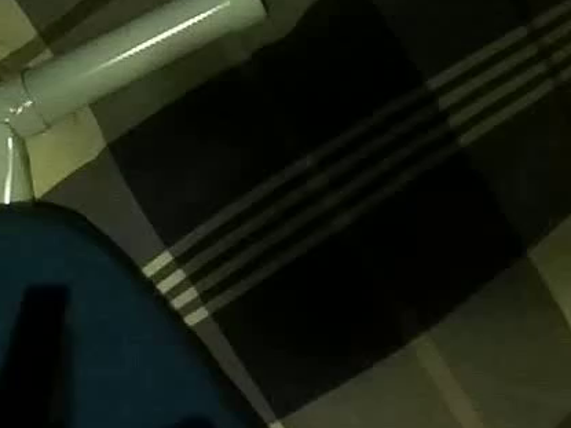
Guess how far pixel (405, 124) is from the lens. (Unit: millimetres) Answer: Its depth is about 491 millimetres.
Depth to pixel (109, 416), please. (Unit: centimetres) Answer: Close to 46.4 centimetres.
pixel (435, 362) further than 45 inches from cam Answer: no
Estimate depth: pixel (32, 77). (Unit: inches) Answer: About 19.1 inches from the camera.
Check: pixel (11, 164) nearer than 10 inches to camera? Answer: no
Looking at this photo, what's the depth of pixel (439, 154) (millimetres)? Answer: 495 millimetres, roughly.
